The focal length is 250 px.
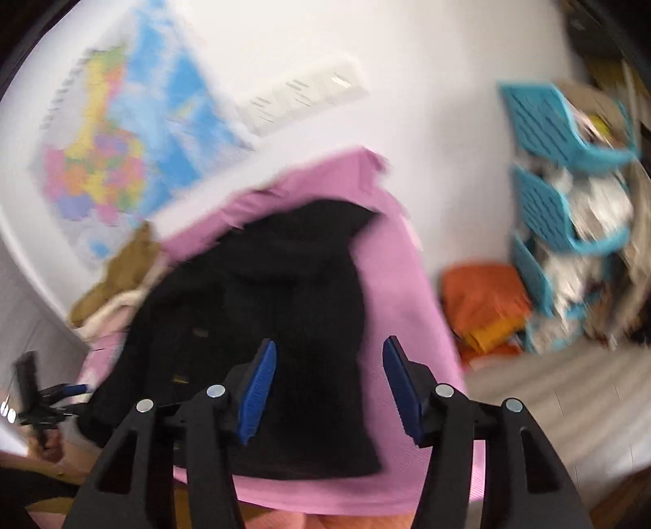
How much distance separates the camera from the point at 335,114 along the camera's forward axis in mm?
429

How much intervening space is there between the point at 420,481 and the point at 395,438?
0.040 m

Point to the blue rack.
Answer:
(558, 197)

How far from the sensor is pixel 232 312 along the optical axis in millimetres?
309

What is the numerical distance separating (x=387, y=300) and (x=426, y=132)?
0.425m

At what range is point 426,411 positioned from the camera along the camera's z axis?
6.9 cm

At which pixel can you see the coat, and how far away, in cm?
(264,326), 26.7 cm

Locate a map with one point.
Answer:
[122,154]

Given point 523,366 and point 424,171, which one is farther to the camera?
point 523,366

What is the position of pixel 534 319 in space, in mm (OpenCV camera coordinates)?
(608, 112, 536)

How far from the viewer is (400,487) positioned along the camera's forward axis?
12.2 centimetres

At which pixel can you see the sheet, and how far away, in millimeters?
(410, 326), 217 millimeters

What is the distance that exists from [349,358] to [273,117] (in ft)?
1.582

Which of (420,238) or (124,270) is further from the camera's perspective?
(420,238)

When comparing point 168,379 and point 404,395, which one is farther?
point 168,379

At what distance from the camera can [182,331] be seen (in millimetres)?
334

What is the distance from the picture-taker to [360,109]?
0.420 metres

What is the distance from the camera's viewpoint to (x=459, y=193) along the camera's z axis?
535 mm

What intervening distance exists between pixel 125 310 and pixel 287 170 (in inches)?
20.80

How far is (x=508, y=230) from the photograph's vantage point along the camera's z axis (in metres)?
0.589

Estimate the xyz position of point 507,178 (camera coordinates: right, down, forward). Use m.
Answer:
(0.479, -0.271, 0.487)
